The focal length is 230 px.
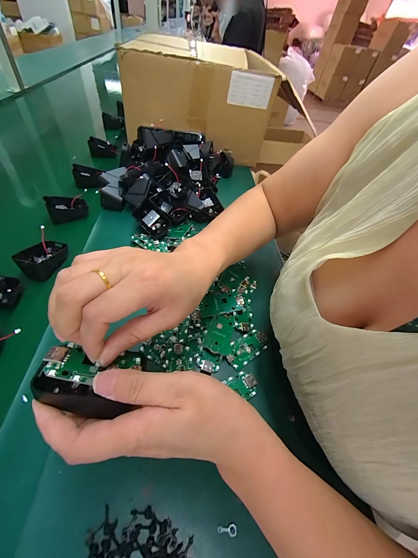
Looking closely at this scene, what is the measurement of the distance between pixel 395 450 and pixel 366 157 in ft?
0.635

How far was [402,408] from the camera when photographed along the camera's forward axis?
5.17 inches

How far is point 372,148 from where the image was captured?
0.172 meters

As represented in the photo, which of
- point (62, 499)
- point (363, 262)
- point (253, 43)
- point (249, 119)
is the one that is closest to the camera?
point (363, 262)

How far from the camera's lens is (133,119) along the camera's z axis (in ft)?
1.786

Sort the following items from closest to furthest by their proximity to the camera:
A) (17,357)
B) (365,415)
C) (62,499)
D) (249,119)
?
1. (365,415)
2. (62,499)
3. (17,357)
4. (249,119)

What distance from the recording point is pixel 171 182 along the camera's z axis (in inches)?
18.26

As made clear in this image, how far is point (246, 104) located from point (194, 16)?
7.318ft

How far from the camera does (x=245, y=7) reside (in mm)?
1098

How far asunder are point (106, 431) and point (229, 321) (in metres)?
0.202

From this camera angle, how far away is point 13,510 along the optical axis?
0.189 metres

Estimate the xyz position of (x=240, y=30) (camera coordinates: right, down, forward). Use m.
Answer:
(0.160, -1.296, 1.179)

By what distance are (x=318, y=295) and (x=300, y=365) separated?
6.1 cm

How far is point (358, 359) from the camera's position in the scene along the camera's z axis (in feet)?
0.487

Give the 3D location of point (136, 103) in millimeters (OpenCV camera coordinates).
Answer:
(-169, -407, 524)

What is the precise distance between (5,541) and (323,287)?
317 millimetres

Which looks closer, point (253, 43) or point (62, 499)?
point (62, 499)

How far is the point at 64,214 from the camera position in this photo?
16.16 inches

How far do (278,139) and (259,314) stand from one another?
2.298m

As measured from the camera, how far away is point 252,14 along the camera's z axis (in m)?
1.144

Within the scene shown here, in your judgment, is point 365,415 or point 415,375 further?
point 365,415

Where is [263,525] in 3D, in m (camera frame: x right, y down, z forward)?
(0.034, 0.157, 0.152)

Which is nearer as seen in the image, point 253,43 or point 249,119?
point 249,119
